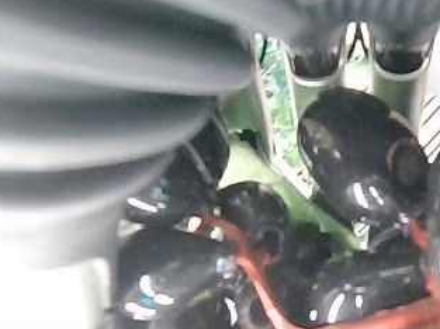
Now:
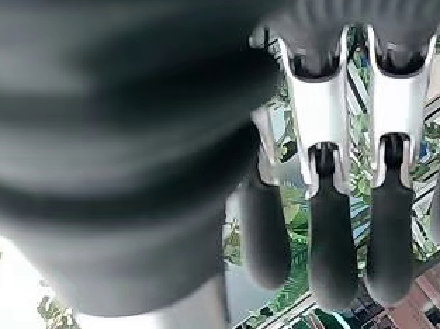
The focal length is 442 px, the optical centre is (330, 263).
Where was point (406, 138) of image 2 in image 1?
moved
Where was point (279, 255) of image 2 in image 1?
moved
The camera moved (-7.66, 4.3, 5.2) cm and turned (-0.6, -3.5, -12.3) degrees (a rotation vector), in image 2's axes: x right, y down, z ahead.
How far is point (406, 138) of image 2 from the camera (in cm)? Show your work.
Match in image 1: it moved, so can't triangulate
Depth by eye ≈ 12.4 cm
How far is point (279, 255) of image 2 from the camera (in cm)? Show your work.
Match in image 1: it moved, so can't triangulate
Depth by eye ≈ 14.1 cm
